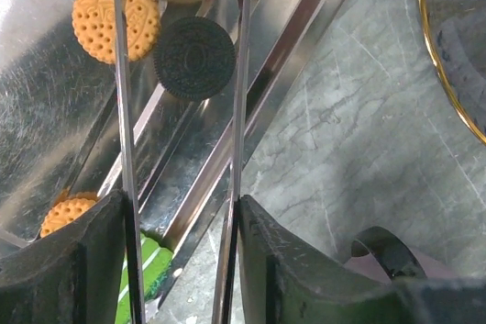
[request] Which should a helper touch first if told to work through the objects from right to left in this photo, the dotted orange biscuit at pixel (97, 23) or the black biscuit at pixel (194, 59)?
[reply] the black biscuit
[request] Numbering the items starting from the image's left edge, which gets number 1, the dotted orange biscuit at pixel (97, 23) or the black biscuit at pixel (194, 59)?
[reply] the dotted orange biscuit
